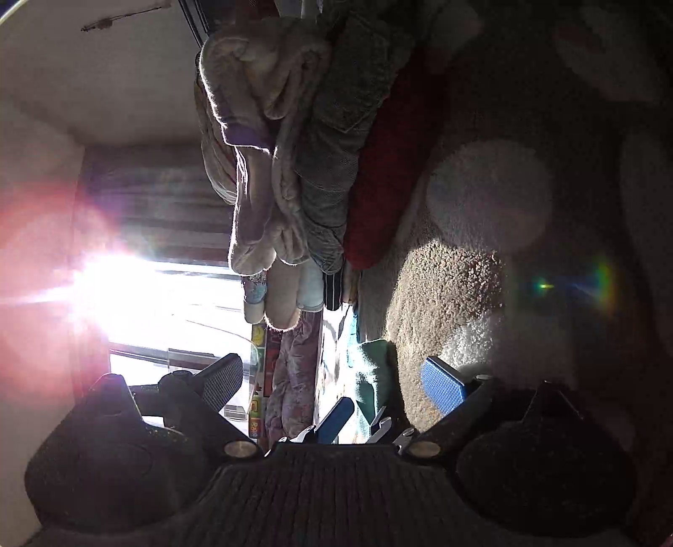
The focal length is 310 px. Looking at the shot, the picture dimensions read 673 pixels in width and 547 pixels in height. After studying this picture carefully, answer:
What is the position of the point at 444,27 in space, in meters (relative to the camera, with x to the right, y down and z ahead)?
(0.065, -0.149, 0.127)

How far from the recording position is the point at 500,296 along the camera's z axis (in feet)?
0.37

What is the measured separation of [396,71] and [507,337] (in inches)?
5.69

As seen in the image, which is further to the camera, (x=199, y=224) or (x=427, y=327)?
(x=199, y=224)

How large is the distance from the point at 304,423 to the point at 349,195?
65.28 inches

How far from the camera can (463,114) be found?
130 millimetres

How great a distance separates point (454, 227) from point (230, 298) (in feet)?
6.79

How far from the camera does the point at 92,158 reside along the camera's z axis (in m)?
1.76

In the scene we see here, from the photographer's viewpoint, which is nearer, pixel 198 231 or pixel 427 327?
pixel 427 327

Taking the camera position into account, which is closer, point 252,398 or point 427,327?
point 427,327

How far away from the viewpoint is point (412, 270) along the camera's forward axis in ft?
0.62

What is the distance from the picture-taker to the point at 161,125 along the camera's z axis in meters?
1.56

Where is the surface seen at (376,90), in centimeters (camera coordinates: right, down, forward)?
(2.4, -10.5, 14.6)

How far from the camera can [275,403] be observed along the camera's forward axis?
6.073 feet

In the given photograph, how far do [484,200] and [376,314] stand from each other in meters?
0.18

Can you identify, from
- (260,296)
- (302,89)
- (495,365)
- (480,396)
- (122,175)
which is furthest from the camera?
(122,175)

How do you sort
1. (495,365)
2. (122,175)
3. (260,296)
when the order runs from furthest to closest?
1. (122,175)
2. (260,296)
3. (495,365)

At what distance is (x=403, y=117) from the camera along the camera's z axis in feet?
0.51

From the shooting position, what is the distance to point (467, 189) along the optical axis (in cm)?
13.2

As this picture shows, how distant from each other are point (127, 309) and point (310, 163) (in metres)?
2.42

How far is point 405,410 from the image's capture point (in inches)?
7.10

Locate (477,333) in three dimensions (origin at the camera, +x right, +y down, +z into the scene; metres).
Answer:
(0.062, 0.021, 0.122)

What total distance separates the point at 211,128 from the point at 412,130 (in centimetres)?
69.0
